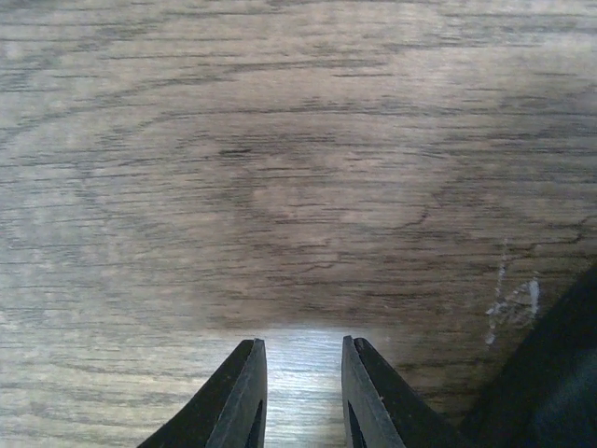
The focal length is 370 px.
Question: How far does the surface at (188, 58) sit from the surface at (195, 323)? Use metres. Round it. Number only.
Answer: 0.07

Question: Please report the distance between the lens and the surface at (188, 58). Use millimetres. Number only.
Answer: 89

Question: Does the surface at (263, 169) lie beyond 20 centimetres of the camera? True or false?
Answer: False.

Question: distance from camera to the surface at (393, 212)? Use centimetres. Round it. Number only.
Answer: 10

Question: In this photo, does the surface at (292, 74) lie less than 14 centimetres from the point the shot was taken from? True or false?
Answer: True.

